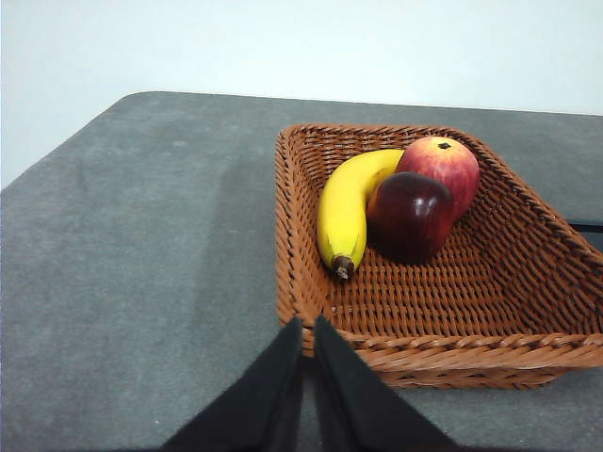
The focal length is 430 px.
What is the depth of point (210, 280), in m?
0.315
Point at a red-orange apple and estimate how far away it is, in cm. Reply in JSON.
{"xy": [438, 157], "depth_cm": 34.0}
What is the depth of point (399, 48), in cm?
66.8
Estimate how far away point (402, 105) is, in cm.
70.8
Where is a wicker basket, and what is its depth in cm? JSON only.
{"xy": [501, 311], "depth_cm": 28.9}
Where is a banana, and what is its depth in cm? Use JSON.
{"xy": [354, 179], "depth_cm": 35.3}
